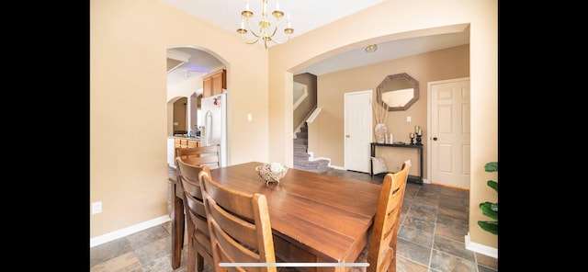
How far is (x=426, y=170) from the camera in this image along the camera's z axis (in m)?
3.63

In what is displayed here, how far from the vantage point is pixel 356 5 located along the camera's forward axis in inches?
87.1

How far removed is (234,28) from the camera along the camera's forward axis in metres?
2.69

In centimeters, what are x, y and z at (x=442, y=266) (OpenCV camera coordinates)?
(110, 96, 152)

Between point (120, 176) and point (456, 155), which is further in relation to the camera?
point (456, 155)

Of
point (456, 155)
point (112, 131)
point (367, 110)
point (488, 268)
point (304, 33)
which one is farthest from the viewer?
point (367, 110)

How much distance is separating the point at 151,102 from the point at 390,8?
2.63 metres

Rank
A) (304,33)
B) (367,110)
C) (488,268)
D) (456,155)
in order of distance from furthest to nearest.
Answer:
(367,110) > (456,155) > (304,33) > (488,268)

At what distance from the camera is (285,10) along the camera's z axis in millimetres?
2324

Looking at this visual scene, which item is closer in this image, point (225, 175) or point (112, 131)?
point (225, 175)

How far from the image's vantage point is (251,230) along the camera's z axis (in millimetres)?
655

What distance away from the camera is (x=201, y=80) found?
4895 millimetres

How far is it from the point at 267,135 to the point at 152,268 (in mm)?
2229

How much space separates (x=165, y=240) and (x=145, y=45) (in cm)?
188

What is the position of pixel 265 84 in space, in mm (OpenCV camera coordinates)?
(-456, -844, 3342)

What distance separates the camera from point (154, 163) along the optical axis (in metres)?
2.14

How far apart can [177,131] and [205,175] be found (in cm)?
644

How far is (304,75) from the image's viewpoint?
18.1 ft

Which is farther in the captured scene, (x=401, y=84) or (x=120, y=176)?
(x=401, y=84)

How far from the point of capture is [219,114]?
3506 mm

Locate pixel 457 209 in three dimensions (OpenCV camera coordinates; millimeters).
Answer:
(1987, 890, 2504)

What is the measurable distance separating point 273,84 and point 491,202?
2884mm

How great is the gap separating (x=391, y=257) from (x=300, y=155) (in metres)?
3.60
